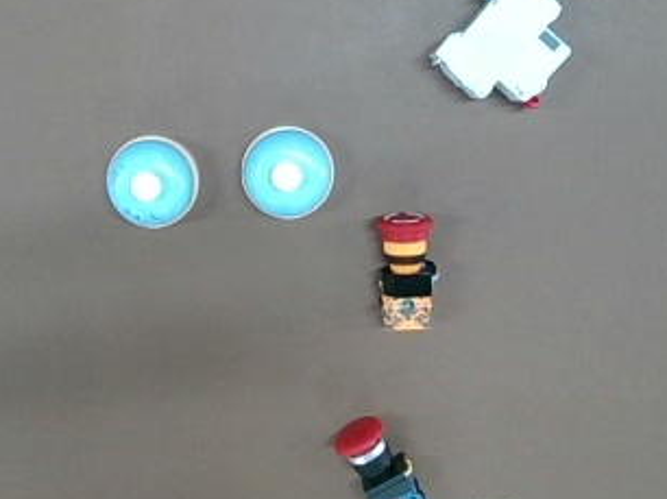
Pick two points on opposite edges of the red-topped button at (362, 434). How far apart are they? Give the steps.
Actual span: about 3.7 cm
Edges: (342, 455), (379, 418)
Span in the image = sqrt((379 - 342)^2 + (455 - 418)^2) = 52 px
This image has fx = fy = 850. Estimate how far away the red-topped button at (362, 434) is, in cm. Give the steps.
Distance = focal length * actual span / span in the image = 850 * 3.7 / 52 = 60.5 cm
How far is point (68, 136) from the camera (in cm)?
59.5
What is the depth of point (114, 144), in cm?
59.4
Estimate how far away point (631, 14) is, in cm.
56.5
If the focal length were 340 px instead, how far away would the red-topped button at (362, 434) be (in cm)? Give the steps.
Distance = focal length * actual span / span in the image = 340 * 3.7 / 52 = 24.2 cm
